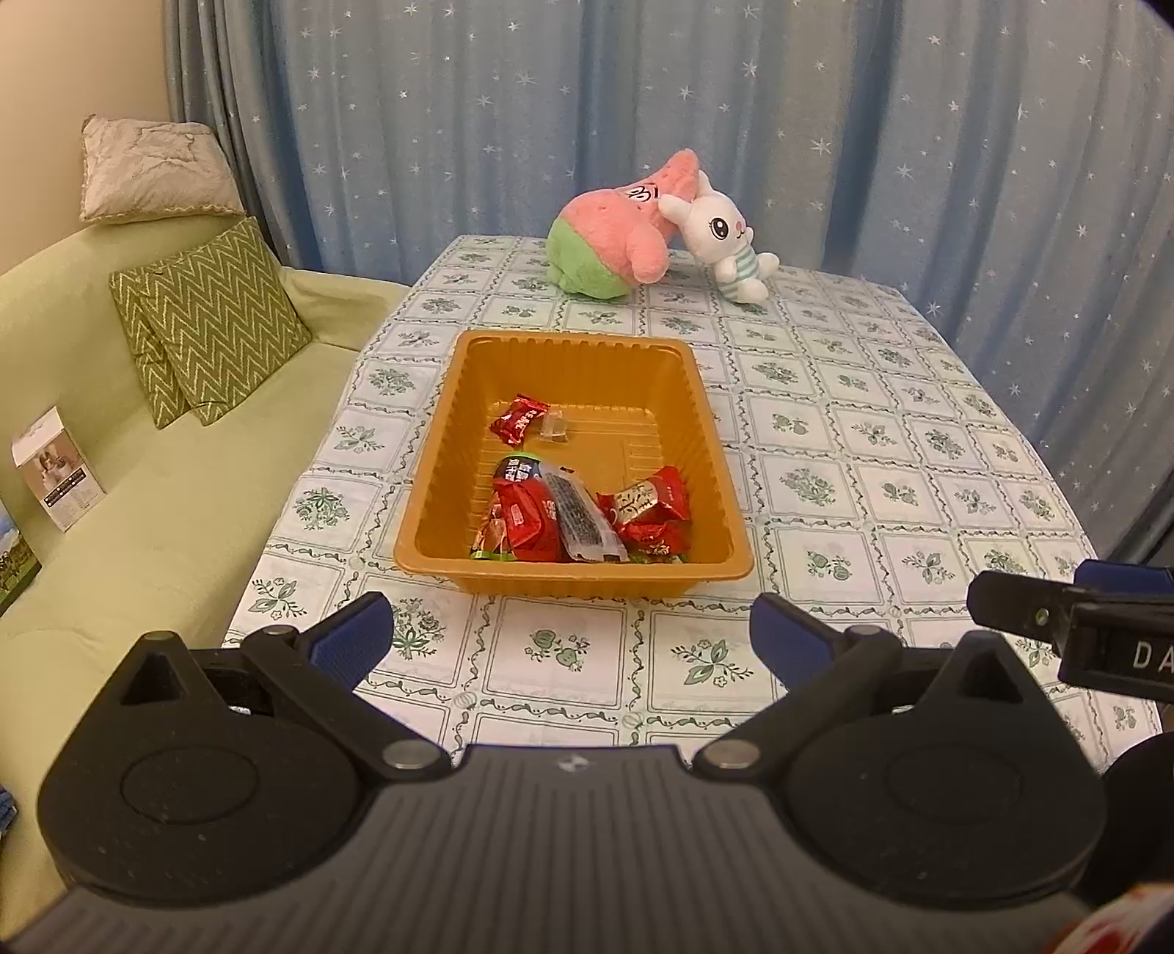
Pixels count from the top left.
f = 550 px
distance the zigzag cushion at (218, 310) to the orange plastic tray at (633, 402) (m): 0.992
the orange plastic tray width (m): 0.214
Distance (the white bunny plush at (711, 223), the red candy wrapper at (511, 425)) (m): 0.391
